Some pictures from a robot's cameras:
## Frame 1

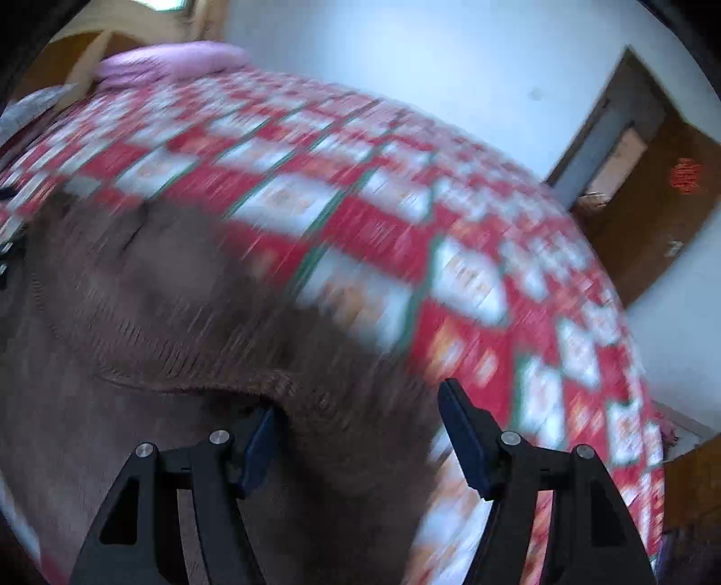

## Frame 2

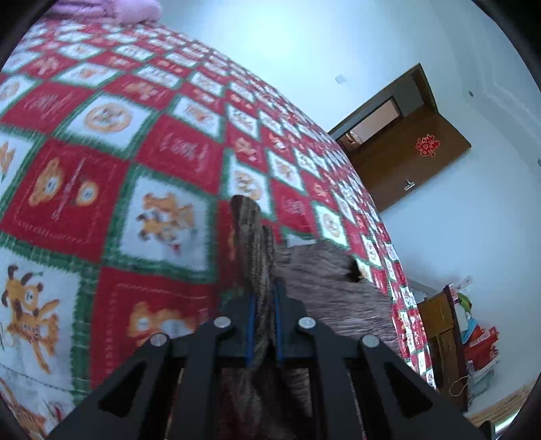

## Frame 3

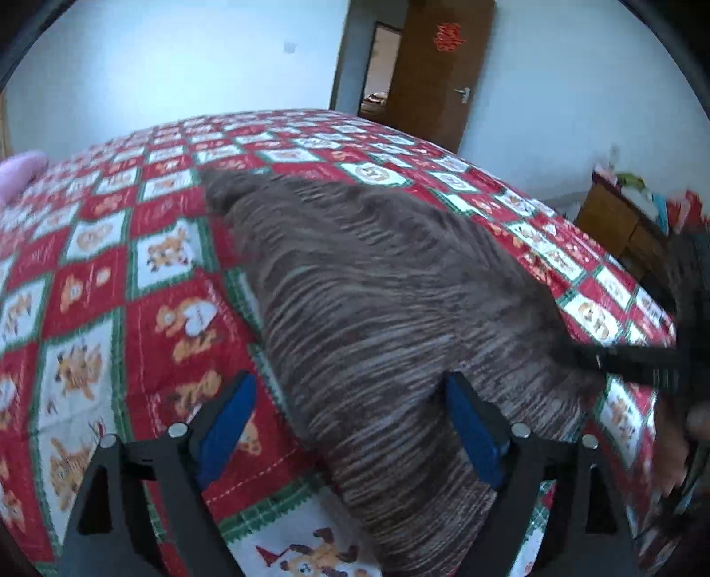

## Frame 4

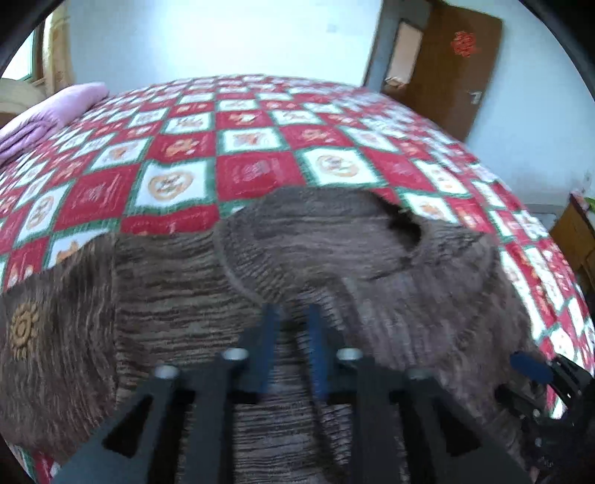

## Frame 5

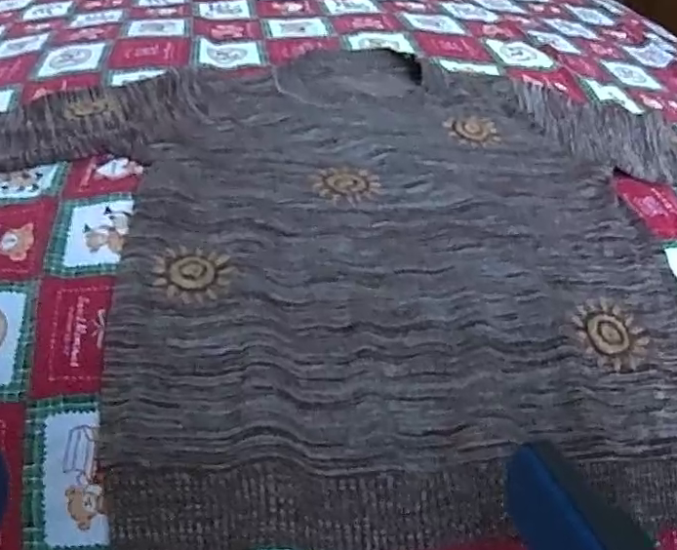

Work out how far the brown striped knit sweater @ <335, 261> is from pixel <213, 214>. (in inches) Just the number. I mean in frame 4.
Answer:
4.4
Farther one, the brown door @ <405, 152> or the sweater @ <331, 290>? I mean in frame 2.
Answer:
brown door
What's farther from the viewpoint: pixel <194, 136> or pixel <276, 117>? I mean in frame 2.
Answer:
pixel <276, 117>
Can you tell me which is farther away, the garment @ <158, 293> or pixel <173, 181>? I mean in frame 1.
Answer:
pixel <173, 181>
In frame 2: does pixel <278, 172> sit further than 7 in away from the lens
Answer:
yes
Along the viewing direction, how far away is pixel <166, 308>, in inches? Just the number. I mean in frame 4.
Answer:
4.9
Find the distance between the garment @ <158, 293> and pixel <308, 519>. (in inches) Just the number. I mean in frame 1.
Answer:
6.6
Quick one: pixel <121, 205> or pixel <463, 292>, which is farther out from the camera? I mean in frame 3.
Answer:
pixel <121, 205>
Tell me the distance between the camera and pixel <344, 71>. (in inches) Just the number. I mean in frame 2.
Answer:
59.0
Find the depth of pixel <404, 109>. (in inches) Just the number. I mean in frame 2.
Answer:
123.2
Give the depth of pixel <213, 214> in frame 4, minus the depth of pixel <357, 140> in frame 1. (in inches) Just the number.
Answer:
-9.1
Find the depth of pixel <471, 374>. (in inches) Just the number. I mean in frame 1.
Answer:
7.9
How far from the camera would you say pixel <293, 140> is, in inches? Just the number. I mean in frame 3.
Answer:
19.1
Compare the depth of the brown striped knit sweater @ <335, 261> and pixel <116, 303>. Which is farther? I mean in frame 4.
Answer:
brown striped knit sweater @ <335, 261>
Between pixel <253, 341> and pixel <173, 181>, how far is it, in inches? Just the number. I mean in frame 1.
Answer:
9.5
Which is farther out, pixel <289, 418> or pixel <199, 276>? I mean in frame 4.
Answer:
pixel <199, 276>
